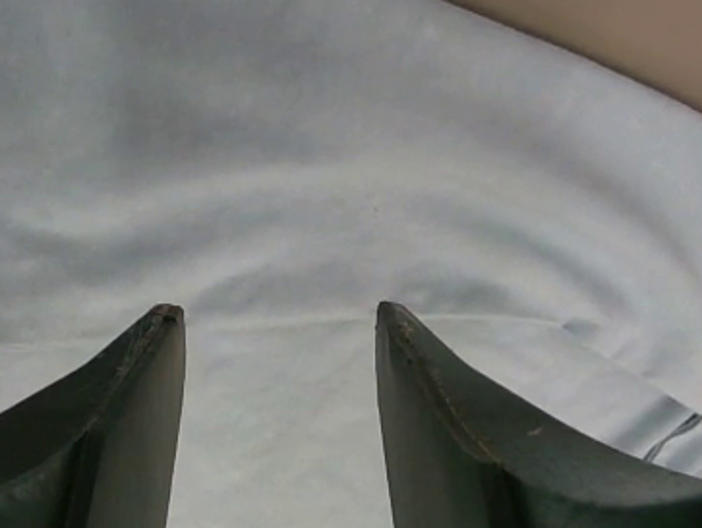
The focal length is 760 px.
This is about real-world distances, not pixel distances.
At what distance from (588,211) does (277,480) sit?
0.144 metres

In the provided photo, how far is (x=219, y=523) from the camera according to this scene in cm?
27.5

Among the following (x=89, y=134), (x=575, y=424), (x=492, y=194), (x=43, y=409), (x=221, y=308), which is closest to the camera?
(x=43, y=409)

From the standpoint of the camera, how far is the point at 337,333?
0.247 m

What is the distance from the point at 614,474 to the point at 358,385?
0.645 feet

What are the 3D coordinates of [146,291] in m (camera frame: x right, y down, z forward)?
(-0.055, 0.007, 0.199)

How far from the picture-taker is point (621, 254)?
285mm

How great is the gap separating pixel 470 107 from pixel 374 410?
11.9 cm

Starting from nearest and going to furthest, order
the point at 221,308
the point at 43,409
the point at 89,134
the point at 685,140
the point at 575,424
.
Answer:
the point at 43,409 < the point at 89,134 < the point at 221,308 < the point at 685,140 < the point at 575,424

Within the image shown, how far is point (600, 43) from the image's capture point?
0.761ft

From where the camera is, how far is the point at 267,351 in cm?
23.7

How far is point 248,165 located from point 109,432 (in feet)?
0.380

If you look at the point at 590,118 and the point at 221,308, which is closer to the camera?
the point at 221,308

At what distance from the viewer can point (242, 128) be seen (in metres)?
0.186

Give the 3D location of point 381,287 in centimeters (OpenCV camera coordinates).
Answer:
(0.9, 0.7, 24.1)

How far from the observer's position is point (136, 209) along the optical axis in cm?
18.4

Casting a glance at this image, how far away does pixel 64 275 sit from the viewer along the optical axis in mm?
185

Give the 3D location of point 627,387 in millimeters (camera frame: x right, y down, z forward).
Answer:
(121, 54, 350)

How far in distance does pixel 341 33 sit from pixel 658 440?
11.51 inches

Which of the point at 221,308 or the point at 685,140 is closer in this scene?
the point at 221,308

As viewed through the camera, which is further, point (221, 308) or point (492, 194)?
point (492, 194)

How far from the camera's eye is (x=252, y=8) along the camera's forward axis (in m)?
0.170

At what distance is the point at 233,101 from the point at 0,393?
10.3 centimetres
